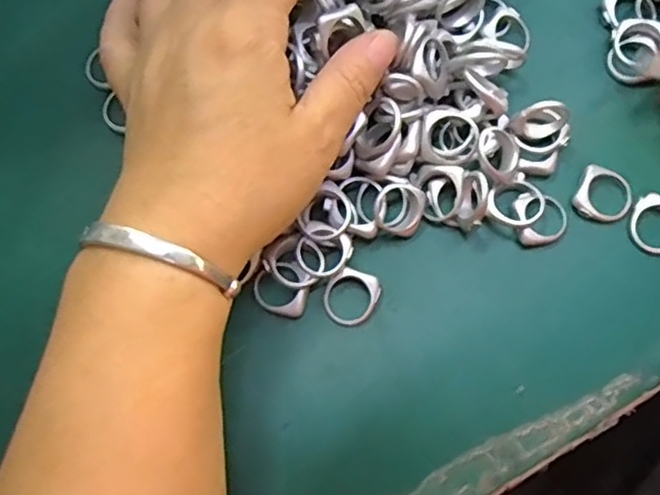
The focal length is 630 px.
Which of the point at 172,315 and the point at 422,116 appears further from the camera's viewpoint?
the point at 422,116

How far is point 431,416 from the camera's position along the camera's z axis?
0.234m

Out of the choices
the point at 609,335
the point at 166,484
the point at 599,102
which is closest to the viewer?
the point at 166,484

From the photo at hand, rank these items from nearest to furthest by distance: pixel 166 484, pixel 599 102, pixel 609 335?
pixel 166 484
pixel 609 335
pixel 599 102

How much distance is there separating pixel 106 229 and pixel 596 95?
0.203 meters

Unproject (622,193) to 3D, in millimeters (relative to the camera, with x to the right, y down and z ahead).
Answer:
(118, -22, 247)

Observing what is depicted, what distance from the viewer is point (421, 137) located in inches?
9.52

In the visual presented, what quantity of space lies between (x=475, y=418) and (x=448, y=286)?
51 mm

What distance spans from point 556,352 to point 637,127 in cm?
10.2

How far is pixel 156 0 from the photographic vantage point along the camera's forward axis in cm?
22.8

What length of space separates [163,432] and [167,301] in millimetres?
36

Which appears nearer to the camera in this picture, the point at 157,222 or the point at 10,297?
the point at 157,222

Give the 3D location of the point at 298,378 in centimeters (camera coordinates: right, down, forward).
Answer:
(-1.2, 4.9, 23.4)

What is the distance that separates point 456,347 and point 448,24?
13.4 centimetres

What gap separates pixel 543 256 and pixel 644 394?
0.209 ft

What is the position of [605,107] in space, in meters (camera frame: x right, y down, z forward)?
(0.116, -0.059, 0.258)

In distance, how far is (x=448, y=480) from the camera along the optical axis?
0.735ft

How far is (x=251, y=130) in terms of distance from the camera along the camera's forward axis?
194 millimetres

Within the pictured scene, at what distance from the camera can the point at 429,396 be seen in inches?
9.26

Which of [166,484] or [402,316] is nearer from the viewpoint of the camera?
[166,484]

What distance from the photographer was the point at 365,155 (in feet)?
0.793

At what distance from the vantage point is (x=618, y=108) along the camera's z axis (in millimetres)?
257

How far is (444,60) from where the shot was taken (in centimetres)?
24.9
